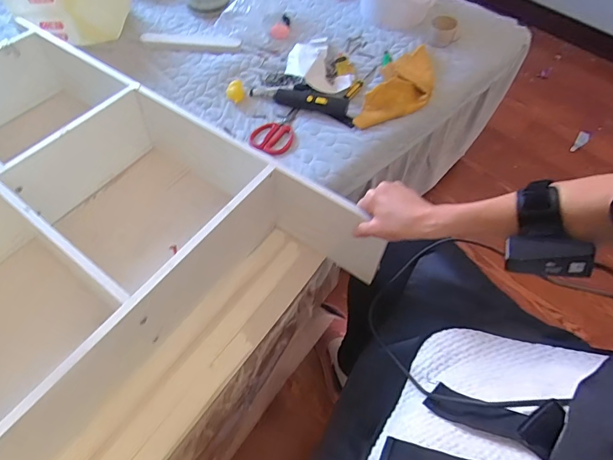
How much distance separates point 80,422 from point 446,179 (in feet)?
3.756

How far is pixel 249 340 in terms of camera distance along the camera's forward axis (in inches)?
23.64

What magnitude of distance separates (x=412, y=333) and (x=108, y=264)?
20.54 inches

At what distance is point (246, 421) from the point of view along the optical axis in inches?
22.30

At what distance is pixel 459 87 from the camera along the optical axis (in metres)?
0.932

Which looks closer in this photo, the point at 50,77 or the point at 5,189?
the point at 5,189

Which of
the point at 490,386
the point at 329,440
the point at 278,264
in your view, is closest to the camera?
the point at 490,386

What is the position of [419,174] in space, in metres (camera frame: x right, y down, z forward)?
(0.288, -0.145, 1.099)

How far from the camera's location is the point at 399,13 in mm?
1077

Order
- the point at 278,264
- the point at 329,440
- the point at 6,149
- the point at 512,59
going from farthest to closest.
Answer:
the point at 512,59 > the point at 6,149 > the point at 278,264 > the point at 329,440

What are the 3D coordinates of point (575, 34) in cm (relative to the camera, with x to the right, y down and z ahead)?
(113.2, -83.4, 180.9)

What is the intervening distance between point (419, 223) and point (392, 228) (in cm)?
3.3

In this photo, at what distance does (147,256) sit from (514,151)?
1.301 metres

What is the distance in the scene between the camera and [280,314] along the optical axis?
62.5cm

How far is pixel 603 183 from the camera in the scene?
409 millimetres

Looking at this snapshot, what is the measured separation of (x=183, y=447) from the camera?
0.536m

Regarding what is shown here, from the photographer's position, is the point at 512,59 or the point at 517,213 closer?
the point at 517,213

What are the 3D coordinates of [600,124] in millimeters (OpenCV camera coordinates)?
(1072, -396, 1608)

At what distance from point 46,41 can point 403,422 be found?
2.932 ft

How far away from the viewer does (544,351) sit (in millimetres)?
448

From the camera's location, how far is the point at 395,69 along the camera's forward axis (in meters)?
0.895

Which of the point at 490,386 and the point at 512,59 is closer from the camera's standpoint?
the point at 490,386

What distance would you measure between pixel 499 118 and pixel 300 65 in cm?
91.9
